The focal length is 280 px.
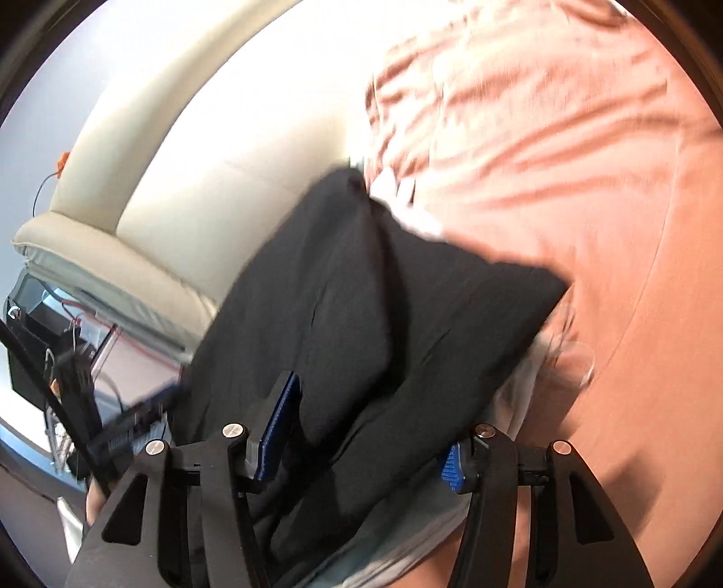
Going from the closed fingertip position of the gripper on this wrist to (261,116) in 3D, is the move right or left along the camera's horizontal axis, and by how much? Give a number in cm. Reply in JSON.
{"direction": "left", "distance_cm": 23.5}

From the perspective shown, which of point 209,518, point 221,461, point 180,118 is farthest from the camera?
point 180,118

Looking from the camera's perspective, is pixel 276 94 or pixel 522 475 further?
pixel 276 94

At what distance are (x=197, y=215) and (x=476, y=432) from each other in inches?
27.59

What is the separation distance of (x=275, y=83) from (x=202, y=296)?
59.1 centimetres

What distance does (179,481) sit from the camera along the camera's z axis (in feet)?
0.199

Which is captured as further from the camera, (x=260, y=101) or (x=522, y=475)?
(x=260, y=101)

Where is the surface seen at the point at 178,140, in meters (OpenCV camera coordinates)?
(-0.444, -0.412, 0.527)

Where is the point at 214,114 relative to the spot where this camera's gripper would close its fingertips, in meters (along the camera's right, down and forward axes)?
(-0.359, -0.521, 0.411)

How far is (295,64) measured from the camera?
559 mm

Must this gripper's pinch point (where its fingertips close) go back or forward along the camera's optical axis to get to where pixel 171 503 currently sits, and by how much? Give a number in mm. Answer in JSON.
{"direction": "back", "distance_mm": 81}

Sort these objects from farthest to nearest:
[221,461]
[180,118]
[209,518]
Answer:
[180,118] > [221,461] > [209,518]

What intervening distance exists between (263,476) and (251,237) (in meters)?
0.647

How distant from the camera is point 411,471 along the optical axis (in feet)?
0.277

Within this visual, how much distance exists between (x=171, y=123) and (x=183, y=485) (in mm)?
797

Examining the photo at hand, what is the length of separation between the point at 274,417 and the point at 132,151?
799mm

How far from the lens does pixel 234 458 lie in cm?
6.8

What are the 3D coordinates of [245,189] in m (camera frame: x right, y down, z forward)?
(-0.262, -0.275, 0.605)

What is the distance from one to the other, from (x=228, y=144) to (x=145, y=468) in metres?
0.720

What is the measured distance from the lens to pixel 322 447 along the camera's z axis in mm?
112

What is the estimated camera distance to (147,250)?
0.558 metres

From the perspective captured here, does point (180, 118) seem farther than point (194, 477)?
Yes

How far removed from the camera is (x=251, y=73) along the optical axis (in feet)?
1.763

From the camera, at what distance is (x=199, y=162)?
55.8 cm

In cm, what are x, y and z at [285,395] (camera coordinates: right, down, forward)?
(-2.5, 3.3, 9.9)

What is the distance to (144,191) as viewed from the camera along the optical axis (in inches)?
20.74

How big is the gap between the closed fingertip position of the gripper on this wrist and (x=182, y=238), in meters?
0.644
